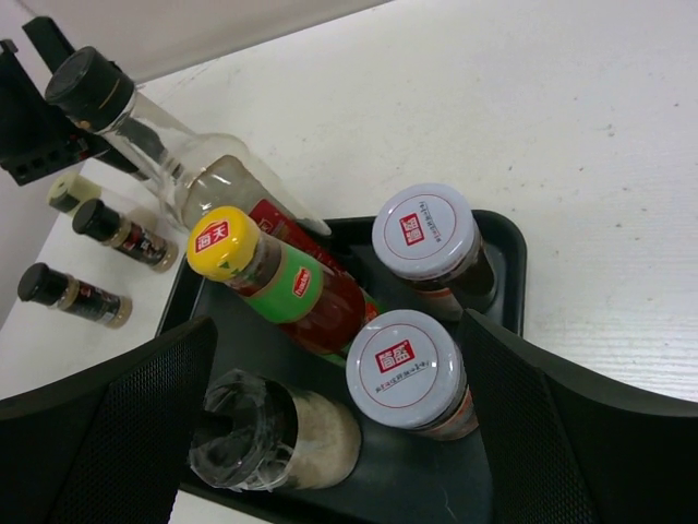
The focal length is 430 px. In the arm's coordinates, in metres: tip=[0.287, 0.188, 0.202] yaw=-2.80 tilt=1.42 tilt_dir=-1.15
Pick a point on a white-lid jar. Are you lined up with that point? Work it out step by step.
White-lid jar: pixel (406, 371)
Spot straight below the gripper: (421, 381)
Gap right in the picture ≈ -0.007 m
Gap up in the picture ≈ 0.006 m
Picture right, in the arm's axes = (cos(yaw), sin(yaw)) = (cos(-2.80), sin(-2.80)) = (-0.942, -0.335)
Picture up, in the arm's axes = (-sin(yaw), cos(yaw)) = (0.335, -0.942)
Move = gap right × picture right + gap up × picture up = -0.007 × (-0.942, -0.335) + 0.006 × (0.335, -0.942) = (0.009, -0.003) m
Target = tip + move = (0.287, 0.188) + (0.009, -0.003) = (0.296, 0.185) m
Length of the move = √(0.009² + (-0.003)²) = 0.009 m
Lined up (within 0.02 m)? 0.009 < 0.02, so yes
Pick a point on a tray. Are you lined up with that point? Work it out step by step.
Tray: pixel (408, 477)
Spot straight below the gripper: (421, 381)
Gap right in the picture ≈ -0.045 m
Gap up in the picture ≈ -0.037 m
Picture right, in the arm's axes = (cos(yaw), sin(yaw)) = (cos(-2.80), sin(-2.80)) = (-0.942, -0.335)
Picture up, in the arm's axes = (-sin(yaw), cos(yaw)) = (0.335, -0.942)
Move = gap right × picture right + gap up × picture up = -0.045 × (-0.942, -0.335) + (-0.037) × (0.335, -0.942) = (0.030, 0.050) m
Target = tip + move = (0.287, 0.188) + (0.030, 0.050) = (0.317, 0.238) m
Length of the move = √(0.030² + 0.050²) = 0.058 m
Lined up (within 0.02 m)? 0.058 ≥ 0.02, so no
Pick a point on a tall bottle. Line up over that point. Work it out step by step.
Tall bottle: pixel (202, 174)
Spot straight below the gripper: (421, 381)
Gap right in the picture ≈ -0.078 m
Gap up in the picture ≈ 0.096 m
Picture right, in the arm's axes = (cos(yaw), sin(yaw)) = (cos(-2.80), sin(-2.80)) = (-0.942, -0.335)
Picture up, in the arm's axes = (-sin(yaw), cos(yaw)) = (0.335, -0.942)
Move = gap right × picture right + gap up × picture up = -0.078 × (-0.942, -0.335) + 0.096 × (0.335, -0.942) = (0.106, -0.064) m
Target = tip + move = (0.287, 0.188) + (0.106, -0.064) = (0.393, 0.124) m
Length of the move = √(0.106² + (-0.064)²) = 0.124 m
Lined up before the move (within 0.02 m)? 0.124 ≥ 0.02, so no
